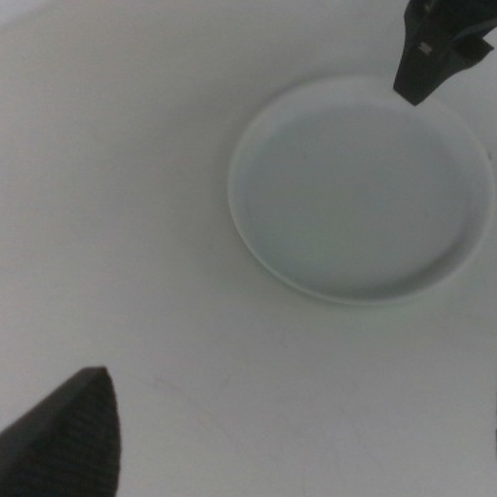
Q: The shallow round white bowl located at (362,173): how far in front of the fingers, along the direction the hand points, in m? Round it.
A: about 0.38 m
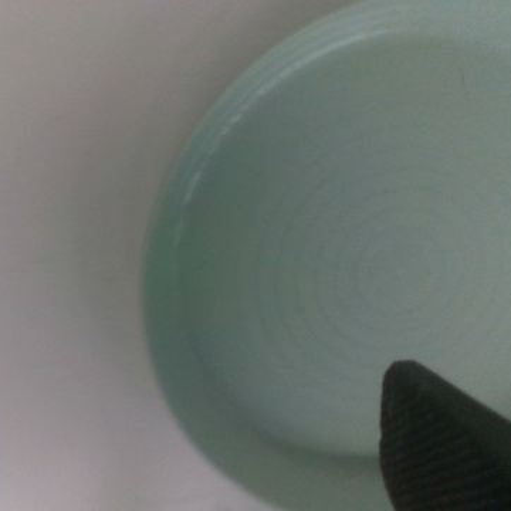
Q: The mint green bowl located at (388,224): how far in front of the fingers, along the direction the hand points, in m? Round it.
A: about 0.11 m
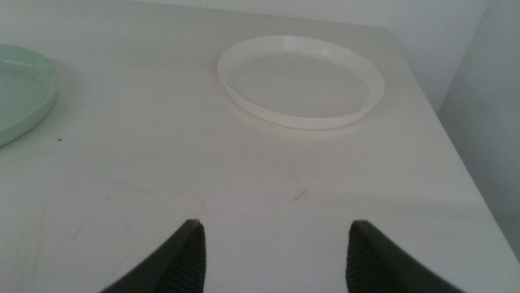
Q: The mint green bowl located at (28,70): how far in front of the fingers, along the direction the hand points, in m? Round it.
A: about 0.30 m
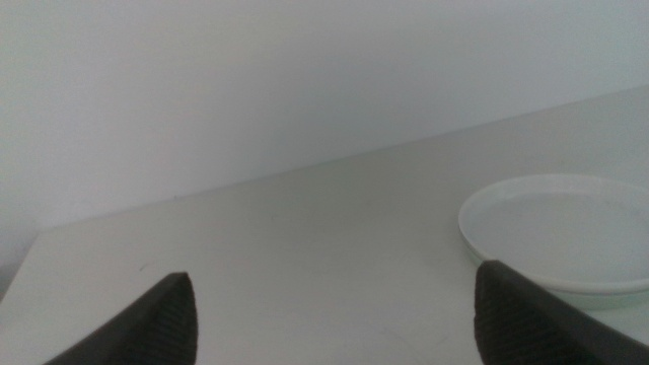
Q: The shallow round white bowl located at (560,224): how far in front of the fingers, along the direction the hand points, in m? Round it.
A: about 0.33 m
